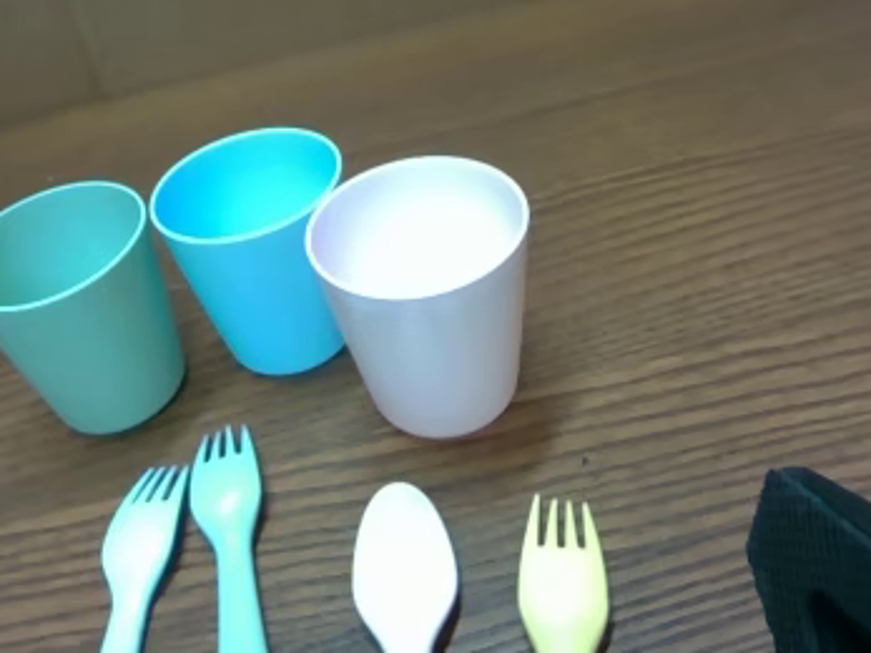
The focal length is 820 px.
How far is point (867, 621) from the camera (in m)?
0.07
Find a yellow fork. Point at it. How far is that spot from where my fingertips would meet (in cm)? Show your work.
Where the fingertips would meet: at (352, 516), depth ≈ 9.5 cm
Yellow fork: at (566, 606), depth ≈ 23.3 cm
Forward = object depth - fingertip depth = 23.3 - 9.5 = 13.8 cm
Right of the fingertips ≈ 6.1 cm
Down from the fingertips ≈ 7.7 cm
Distance = √(forward² + right² + down²) = √(13.8² + 6.1² + 7.7²) = 16.9 cm
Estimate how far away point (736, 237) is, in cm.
36.2
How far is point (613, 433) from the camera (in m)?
0.29
